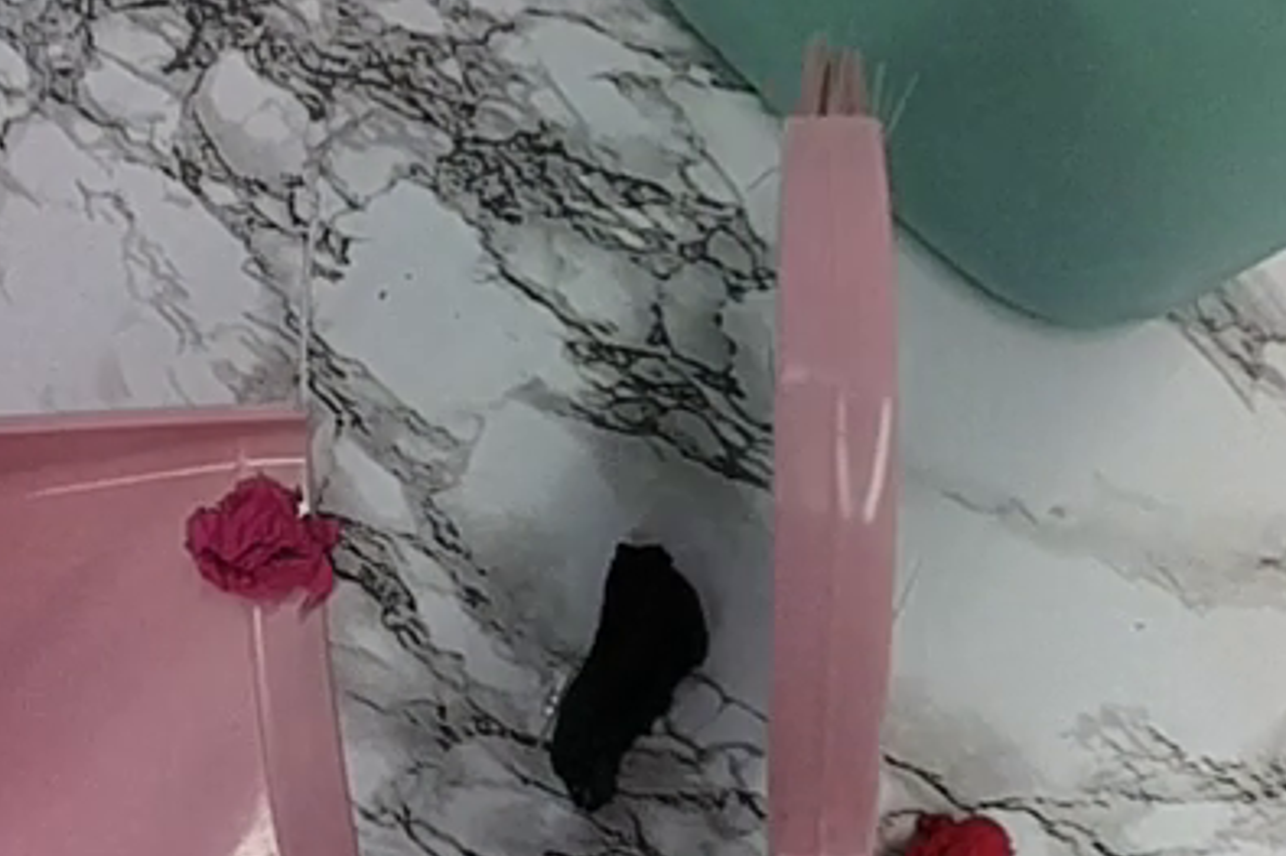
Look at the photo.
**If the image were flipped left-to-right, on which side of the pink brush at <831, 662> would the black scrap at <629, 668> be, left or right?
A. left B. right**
B

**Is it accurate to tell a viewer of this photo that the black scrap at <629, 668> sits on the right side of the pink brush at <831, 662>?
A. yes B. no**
B

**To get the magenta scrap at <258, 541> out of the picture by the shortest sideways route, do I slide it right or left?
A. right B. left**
B

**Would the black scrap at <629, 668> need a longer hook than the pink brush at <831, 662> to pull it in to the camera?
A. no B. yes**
B

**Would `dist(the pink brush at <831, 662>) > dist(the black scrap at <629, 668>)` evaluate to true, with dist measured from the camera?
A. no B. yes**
A

